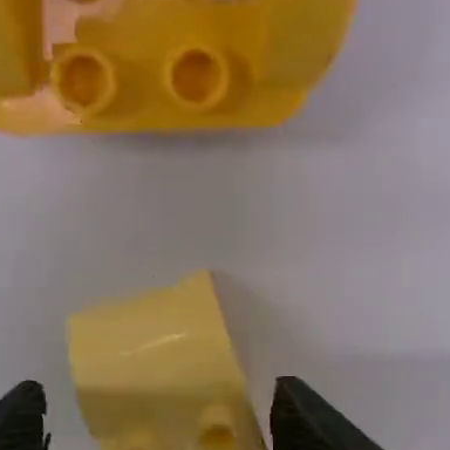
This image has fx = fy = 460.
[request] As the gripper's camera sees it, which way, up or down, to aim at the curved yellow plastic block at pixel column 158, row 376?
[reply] up
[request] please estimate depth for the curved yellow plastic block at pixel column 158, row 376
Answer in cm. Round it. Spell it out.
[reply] eight centimetres
